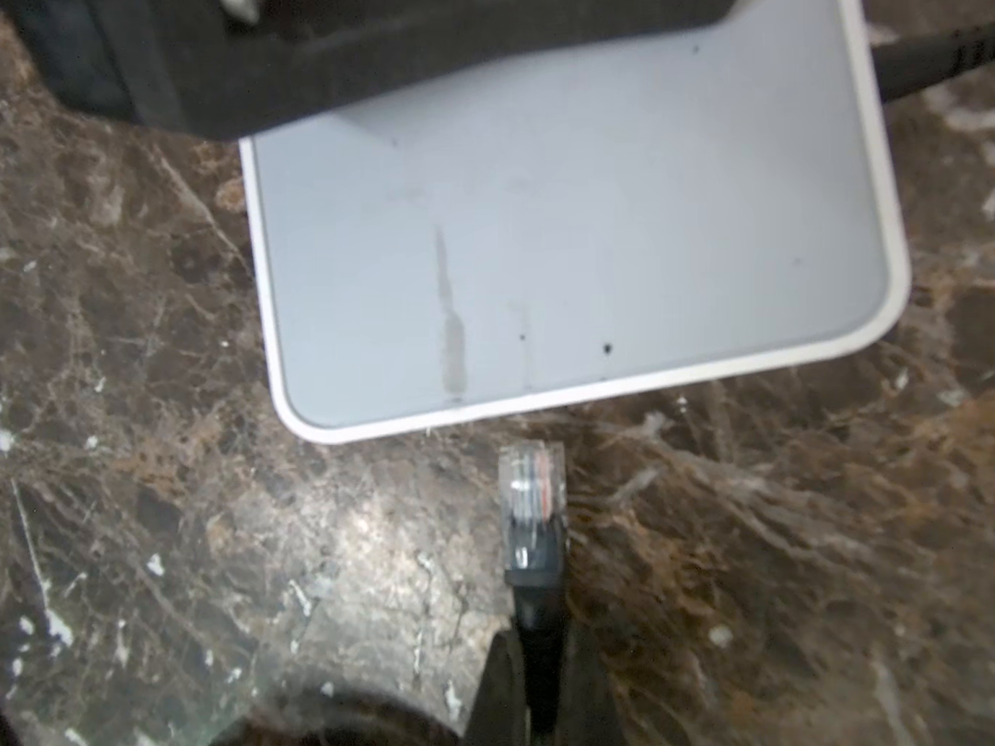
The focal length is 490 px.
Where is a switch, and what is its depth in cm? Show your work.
Location: (572, 248)
Opposite edges: (255, 252), (886, 137)
Size in pixels = sqrt((886 - 255)^2 + (252 - 137)^2) = 641 px
True size ≈ 10.5 cm
Distance = focal length * true size / size in pixels = 490 * 10.5 / 641 = 8.0 cm
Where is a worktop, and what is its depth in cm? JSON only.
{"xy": [76, 474], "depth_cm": 12.2}
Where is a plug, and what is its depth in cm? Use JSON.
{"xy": [533, 488], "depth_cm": 8.9}
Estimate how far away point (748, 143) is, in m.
0.074
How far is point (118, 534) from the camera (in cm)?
11.9
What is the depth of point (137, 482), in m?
0.118
